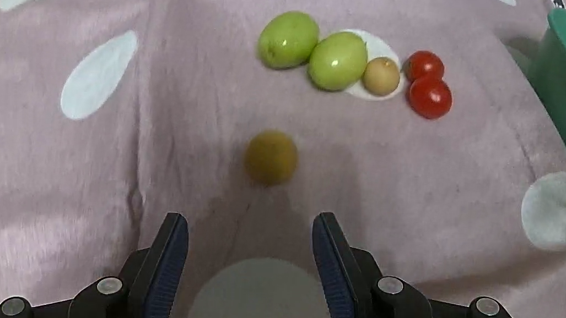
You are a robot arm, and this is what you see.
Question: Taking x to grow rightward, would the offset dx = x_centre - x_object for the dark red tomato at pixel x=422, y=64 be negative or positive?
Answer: Negative

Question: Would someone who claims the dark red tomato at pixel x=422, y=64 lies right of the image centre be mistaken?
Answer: No

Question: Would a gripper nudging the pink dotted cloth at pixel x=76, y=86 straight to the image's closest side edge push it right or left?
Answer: Left

